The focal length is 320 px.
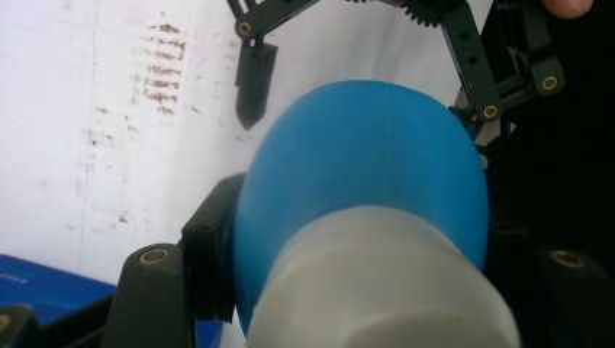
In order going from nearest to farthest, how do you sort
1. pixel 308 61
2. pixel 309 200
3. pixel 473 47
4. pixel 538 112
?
pixel 309 200, pixel 473 47, pixel 308 61, pixel 538 112

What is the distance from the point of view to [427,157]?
7.1 centimetres

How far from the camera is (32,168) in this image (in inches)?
11.37

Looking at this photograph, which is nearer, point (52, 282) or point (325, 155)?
point (325, 155)

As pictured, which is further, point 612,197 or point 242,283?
point 612,197

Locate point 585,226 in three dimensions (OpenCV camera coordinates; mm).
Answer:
(295, 56, 332)

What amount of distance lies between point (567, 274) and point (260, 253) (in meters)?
0.064

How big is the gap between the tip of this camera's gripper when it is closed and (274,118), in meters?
0.163

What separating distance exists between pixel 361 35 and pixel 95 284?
34.0cm

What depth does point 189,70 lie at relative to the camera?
0.841 ft

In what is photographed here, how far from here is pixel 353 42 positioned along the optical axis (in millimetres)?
246

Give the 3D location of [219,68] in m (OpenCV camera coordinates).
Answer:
(-0.071, -0.086, 0.254)

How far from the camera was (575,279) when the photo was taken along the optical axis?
0.202 ft

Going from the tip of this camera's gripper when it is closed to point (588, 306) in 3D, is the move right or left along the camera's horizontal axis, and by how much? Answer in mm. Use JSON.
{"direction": "right", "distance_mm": 40}

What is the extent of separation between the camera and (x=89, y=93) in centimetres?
26.8

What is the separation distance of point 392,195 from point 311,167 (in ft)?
0.061

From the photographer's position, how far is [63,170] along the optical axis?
28.7cm

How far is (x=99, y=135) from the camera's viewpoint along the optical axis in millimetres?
276

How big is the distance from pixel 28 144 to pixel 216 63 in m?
0.193

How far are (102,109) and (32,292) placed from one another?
0.585ft

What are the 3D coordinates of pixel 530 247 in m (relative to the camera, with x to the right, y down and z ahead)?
(0.051, 0.017, 0.072)

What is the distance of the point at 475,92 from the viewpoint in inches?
6.37

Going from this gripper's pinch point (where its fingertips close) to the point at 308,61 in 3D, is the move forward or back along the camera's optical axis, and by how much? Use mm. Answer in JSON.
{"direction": "forward", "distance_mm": 135}

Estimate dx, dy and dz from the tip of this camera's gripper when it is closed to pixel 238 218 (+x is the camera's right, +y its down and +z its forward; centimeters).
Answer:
(-2.7, 0.4, -3.3)

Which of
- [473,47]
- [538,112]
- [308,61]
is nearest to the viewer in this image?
[473,47]

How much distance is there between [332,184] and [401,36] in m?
0.226

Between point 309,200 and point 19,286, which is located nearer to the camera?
point 309,200
